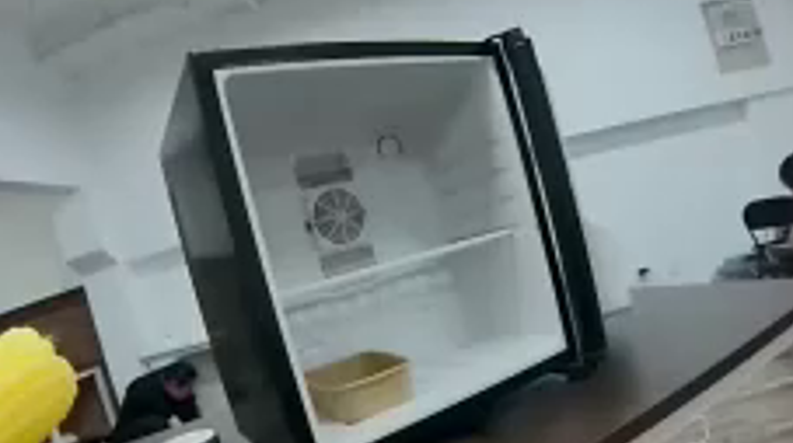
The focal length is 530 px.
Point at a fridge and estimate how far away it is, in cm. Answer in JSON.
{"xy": [382, 231], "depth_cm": 83.4}
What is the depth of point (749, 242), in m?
3.596
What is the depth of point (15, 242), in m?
3.539
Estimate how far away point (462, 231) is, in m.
0.845
